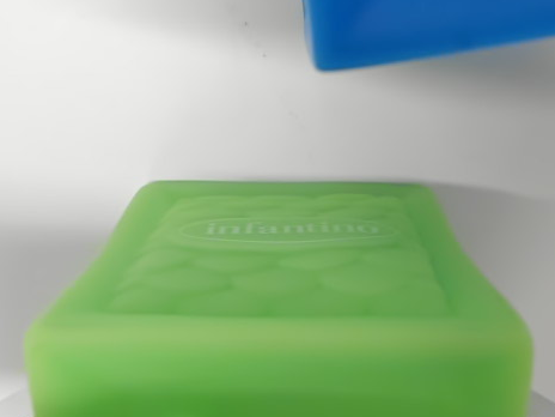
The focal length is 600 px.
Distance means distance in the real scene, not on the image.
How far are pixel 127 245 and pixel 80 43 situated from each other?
0.127 feet

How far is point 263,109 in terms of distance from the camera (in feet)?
0.352

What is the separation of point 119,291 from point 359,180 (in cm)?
5.1

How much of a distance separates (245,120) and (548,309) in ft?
0.226

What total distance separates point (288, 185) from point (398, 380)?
0.165 ft

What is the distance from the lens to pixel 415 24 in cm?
5.5

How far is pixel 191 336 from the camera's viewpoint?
0.224 ft

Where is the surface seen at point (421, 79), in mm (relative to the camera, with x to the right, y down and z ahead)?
(25, -23, 105)

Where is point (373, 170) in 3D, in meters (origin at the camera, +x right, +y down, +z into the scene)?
(0.018, -0.007, 0.110)

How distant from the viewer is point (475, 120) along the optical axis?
4.20 inches

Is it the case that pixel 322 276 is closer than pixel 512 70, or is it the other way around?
pixel 322 276

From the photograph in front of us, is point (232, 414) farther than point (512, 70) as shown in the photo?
No

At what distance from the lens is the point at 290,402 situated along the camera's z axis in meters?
0.069

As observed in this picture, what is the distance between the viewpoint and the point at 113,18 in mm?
103

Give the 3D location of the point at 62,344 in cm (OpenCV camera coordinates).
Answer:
(-2.4, 1.5, 6.9)

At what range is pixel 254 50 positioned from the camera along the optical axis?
4.10 inches

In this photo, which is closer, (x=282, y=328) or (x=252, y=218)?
(x=282, y=328)

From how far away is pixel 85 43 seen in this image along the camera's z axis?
105mm

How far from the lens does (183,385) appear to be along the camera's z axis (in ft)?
0.226

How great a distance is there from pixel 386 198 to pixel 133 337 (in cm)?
5.4

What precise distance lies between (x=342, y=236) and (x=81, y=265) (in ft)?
0.179
